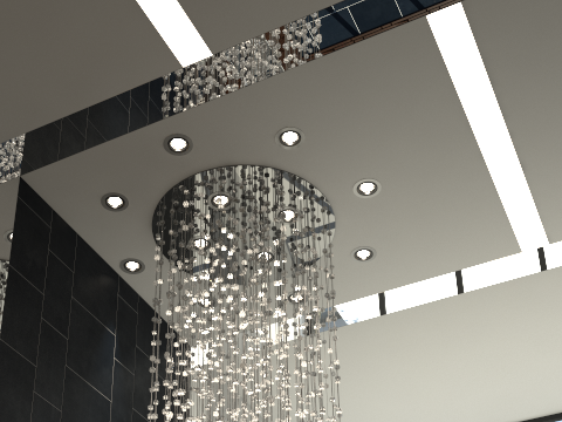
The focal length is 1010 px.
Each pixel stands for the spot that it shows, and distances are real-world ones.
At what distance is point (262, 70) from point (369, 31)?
2.16 ft

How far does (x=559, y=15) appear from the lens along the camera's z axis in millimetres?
6080

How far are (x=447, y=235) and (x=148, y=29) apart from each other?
2.70m

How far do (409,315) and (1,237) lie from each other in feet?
11.2

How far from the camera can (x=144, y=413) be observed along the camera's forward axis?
7414 millimetres

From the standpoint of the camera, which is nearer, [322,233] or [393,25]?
[393,25]

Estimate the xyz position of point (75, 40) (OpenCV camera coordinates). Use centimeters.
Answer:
(-117, -94, 608)

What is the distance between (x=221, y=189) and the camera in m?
7.05

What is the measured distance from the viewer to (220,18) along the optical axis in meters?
6.01

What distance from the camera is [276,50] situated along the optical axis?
6191 millimetres

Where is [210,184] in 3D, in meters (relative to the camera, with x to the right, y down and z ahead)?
(-0.48, -0.17, 7.01)

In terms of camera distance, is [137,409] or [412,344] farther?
[412,344]

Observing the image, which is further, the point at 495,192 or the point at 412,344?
the point at 412,344

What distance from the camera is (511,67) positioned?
6.35 meters

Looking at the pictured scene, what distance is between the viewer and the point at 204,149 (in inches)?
266

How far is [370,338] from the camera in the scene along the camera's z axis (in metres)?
8.50

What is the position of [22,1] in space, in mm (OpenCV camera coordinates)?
(-1416, -1109, 5876)

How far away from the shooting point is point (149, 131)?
664 cm

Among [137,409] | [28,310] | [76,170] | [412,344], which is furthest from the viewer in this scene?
[412,344]

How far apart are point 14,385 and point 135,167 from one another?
1.69 metres

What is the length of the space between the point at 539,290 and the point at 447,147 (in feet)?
6.03

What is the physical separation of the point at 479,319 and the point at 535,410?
5.72 feet

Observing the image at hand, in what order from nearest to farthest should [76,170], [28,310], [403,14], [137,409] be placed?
[403,14], [28,310], [76,170], [137,409]
